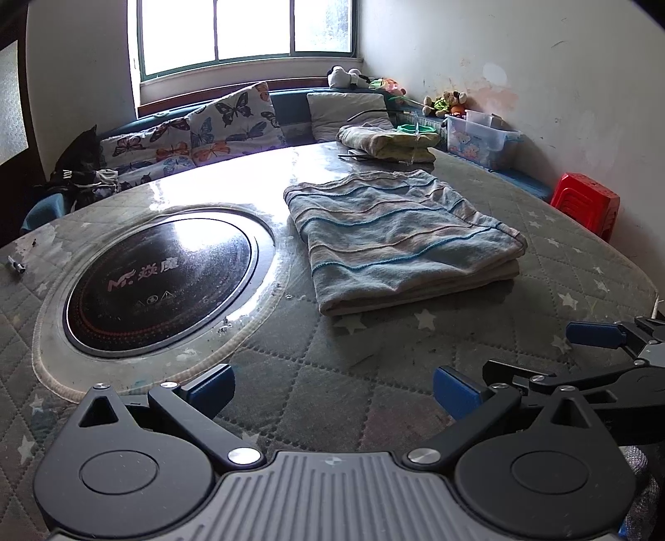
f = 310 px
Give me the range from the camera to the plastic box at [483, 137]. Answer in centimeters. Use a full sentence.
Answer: From the lens, the plastic box at [483, 137] is about 147.3 centimetres away.
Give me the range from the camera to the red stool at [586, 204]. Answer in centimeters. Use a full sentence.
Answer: From the lens, the red stool at [586, 204] is about 99.9 centimetres away.
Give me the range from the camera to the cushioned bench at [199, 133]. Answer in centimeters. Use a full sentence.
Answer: From the lens, the cushioned bench at [199, 133] is about 156.0 centimetres away.
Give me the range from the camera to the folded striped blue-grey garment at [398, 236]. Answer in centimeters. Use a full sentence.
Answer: From the lens, the folded striped blue-grey garment at [398, 236] is about 28.8 centimetres away.
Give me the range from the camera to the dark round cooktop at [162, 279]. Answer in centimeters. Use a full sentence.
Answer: From the lens, the dark round cooktop at [162, 279] is about 28.5 centimetres away.
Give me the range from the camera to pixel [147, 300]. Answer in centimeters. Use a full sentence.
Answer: From the lens, pixel [147, 300] is about 26.0 centimetres away.
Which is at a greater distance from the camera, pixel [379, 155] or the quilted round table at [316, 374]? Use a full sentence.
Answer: Between pixel [379, 155] and the quilted round table at [316, 374], the more distant from the lens is pixel [379, 155].
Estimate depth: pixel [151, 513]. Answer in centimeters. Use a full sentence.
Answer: The camera sees pixel [151, 513] at a depth of 3.7 centimetres.
